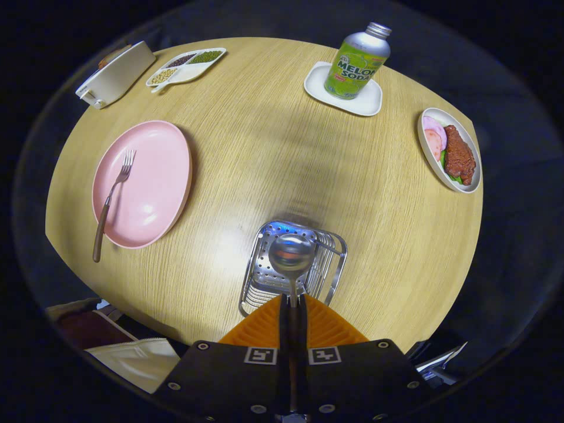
Prompt: Distance of the white square coaster at (371, 103) from the lens? No need to be exact.
Response: Around 0.25 m.

Prompt: How far away does the spot at (254, 164) sit from the point where this was shot? No need to be exact.
Response: Around 0.24 m.

Prompt: What's the straight distance from the white square coaster at (371, 103) over to the pink plate at (154, 194)? No need to be exact.
Response: Around 0.38 m.

Prompt: depth from camera for the pink plate at (154, 194)
No need to be exact.
Response: Around 0.23 m.

Prompt: What's the z-distance of the spot at (419, 117) from the camera? No need to be exact.
Response: Around 0.26 m.

